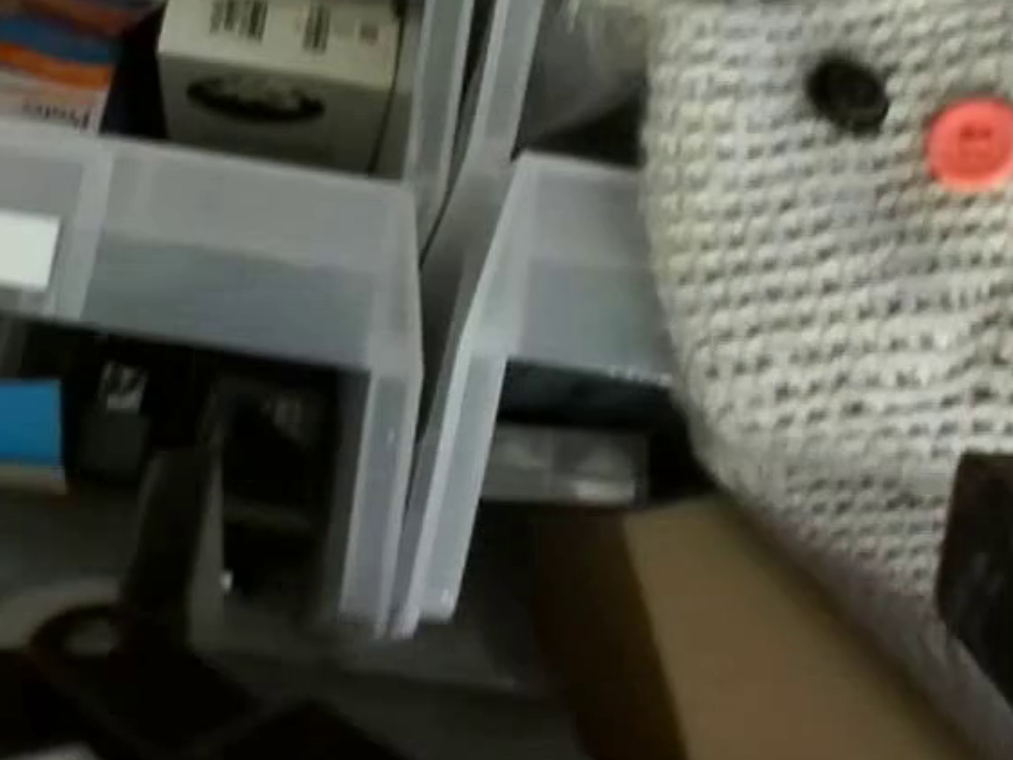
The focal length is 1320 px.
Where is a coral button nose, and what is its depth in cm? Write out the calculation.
Location: (979, 147)
Opposite edges: (969, 98), (983, 191)
Span in the image = √((983 − 969)² + (191 − 98)²) = 94 px
True span ≈ 2.0 cm
Depth = focal length × true span ÷ span in the image = 1320 × 2.0 ÷ 94 = 28.1 cm
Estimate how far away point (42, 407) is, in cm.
40.1
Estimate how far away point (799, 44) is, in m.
0.28
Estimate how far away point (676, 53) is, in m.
0.28
